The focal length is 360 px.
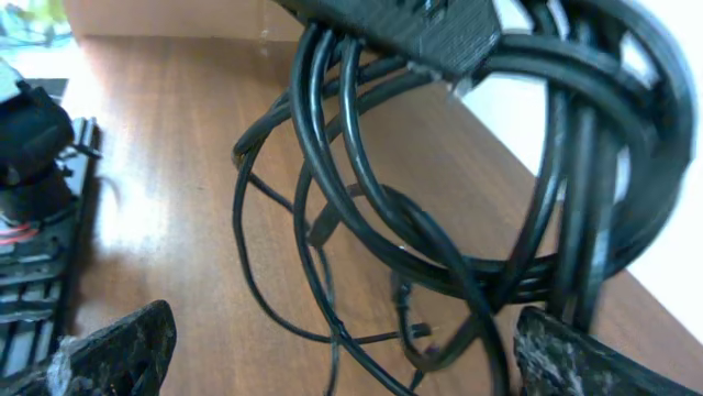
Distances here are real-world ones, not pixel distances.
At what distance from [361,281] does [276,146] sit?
0.29 meters

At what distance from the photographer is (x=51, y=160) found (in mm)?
360

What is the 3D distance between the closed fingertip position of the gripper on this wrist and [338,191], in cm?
3.9

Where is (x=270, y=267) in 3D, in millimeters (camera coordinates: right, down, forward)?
(-97, 88, 442)

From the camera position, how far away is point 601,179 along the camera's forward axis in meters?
0.08

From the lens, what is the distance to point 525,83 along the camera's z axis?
27.27 inches

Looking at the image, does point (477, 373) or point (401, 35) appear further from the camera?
point (477, 373)

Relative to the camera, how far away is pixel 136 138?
56.2 cm

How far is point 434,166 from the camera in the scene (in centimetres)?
66.0

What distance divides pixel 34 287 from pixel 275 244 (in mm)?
247

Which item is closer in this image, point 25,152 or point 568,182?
point 568,182

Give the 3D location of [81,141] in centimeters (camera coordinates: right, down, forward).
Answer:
(-38.3, -7.9, 50.7)

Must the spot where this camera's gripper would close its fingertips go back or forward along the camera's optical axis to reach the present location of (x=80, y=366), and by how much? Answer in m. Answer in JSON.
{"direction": "back", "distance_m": 0.032}

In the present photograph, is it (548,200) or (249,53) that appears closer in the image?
(548,200)

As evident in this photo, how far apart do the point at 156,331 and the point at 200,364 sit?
31.1 cm

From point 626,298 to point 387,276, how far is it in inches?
14.20

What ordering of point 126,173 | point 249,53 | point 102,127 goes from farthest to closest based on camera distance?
point 249,53 → point 102,127 → point 126,173

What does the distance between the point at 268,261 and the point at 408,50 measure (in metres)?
0.39

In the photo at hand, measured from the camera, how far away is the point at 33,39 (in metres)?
1.94

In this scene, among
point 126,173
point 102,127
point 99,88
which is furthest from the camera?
point 99,88

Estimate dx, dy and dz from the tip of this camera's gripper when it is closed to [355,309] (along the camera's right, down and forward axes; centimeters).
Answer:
(0.8, 9.9, 32.8)

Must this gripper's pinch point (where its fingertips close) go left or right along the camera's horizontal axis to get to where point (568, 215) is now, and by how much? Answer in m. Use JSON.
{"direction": "right", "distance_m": 0.054}

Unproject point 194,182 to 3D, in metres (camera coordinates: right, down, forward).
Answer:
(-0.225, -0.021, 0.520)

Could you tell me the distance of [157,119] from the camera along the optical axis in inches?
23.85

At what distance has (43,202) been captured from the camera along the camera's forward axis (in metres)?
0.38

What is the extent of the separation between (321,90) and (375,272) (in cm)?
38.0

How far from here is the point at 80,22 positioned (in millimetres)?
749
